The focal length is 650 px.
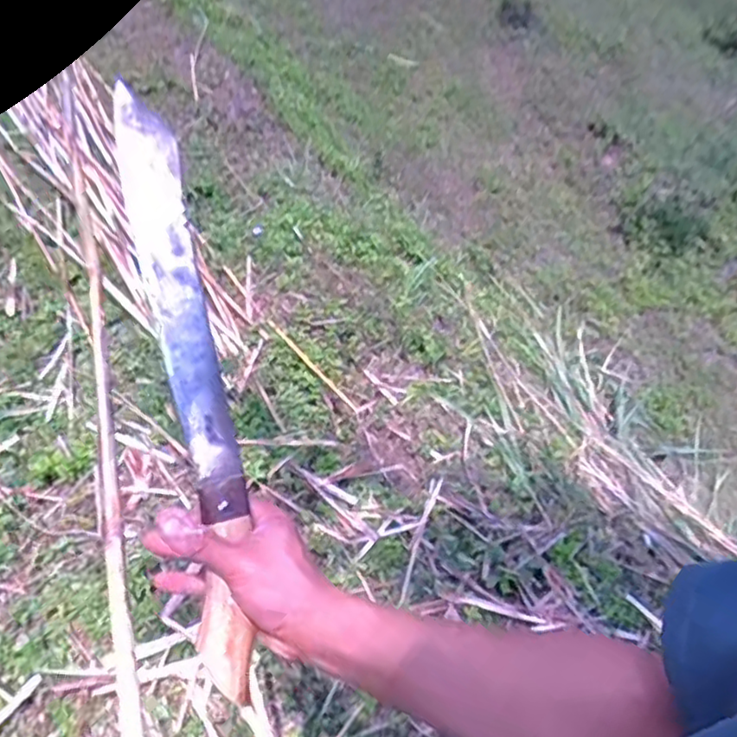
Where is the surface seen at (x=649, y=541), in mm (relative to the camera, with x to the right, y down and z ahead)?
(936, 575, 2175)

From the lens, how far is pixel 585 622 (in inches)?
63.39

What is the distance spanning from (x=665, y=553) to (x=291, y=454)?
4.266 ft

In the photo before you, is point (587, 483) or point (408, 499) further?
point (587, 483)

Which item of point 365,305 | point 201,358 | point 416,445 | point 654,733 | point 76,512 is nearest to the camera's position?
point 654,733

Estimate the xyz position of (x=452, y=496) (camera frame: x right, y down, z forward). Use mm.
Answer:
(230, 350, 1777)

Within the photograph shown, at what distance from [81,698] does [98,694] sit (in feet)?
0.100

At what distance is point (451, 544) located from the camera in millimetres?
1649

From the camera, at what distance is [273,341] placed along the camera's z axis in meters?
2.053

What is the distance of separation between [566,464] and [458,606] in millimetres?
1068

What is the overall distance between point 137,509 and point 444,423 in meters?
1.012

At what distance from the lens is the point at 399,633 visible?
41.6 cm

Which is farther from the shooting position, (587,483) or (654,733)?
(587,483)

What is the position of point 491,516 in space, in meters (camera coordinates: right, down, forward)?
(0.332, 0.400, 1.757)

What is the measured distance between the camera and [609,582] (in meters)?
1.713

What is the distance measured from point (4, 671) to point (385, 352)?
4.500 ft

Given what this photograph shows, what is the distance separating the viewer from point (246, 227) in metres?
2.590

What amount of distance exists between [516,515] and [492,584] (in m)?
0.310

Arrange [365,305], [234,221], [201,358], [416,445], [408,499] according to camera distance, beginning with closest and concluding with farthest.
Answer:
[201,358] < [408,499] < [416,445] < [365,305] < [234,221]

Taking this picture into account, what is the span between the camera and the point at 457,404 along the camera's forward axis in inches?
88.77

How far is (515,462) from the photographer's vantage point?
208.4 centimetres

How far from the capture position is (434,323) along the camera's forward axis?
8.317 ft

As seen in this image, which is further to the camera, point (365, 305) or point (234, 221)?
point (234, 221)
